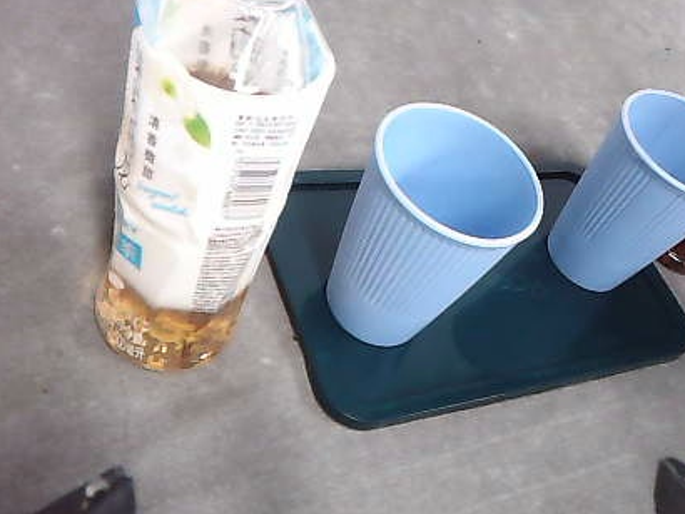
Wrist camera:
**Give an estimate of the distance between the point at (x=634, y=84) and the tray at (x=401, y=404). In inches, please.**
16.7 inches

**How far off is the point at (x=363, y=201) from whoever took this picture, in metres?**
0.346 metres

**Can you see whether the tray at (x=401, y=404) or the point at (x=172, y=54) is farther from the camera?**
The tray at (x=401, y=404)

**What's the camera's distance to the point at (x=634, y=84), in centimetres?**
66.3 centimetres

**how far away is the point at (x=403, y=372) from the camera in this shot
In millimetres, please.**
397 millimetres

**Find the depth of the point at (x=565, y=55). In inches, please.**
25.7 inches

